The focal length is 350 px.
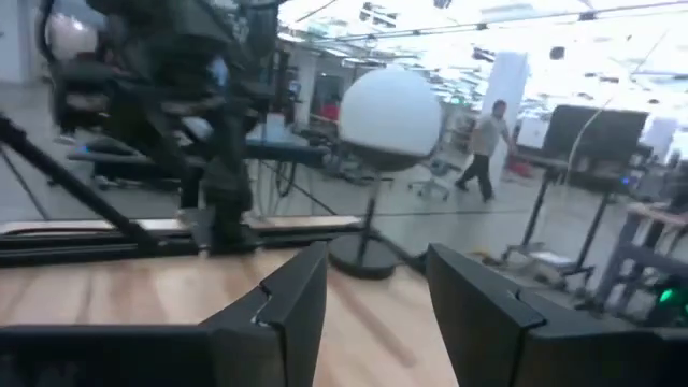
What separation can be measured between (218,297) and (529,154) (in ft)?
14.61

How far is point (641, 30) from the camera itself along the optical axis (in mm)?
3433

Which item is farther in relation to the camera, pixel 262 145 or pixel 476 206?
pixel 476 206

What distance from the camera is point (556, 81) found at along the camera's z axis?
3980 mm

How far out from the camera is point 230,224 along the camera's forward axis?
69.8 centimetres

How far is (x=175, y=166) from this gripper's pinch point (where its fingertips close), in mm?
258

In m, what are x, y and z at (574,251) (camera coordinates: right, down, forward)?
(2.124, 0.511, 3.206)

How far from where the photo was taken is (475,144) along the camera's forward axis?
4578mm

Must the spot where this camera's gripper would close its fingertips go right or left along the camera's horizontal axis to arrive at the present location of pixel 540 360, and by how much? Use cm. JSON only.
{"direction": "right", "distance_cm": 2.0}

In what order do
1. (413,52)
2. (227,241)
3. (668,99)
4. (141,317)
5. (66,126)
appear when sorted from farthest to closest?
(413,52), (668,99), (227,241), (141,317), (66,126)

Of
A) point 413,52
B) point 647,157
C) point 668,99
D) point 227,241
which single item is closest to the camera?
point 227,241

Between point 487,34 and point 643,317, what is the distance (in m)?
3.45

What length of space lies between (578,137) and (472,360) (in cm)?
369.3

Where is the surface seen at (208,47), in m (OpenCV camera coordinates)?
(-0.124, -0.133, 0.311)

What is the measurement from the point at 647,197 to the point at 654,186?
0.11 m

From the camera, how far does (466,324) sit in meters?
0.08

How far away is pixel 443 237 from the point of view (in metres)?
3.69

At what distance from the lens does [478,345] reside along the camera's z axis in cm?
7.4

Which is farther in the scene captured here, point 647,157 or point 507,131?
point 507,131

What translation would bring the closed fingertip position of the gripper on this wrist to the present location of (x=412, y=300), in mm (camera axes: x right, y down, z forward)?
(113, 176, 538)

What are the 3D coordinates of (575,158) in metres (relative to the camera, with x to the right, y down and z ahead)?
(2.057, -0.335, 3.090)

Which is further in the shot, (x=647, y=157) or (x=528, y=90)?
(x=528, y=90)

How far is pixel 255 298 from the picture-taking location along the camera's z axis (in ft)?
0.22

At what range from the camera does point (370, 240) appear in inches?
32.46

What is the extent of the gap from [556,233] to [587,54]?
202.3 cm

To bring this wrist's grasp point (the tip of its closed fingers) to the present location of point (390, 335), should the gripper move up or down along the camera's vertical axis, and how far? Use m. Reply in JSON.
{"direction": "down", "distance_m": 0.196}

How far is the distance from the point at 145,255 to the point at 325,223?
1.458 ft
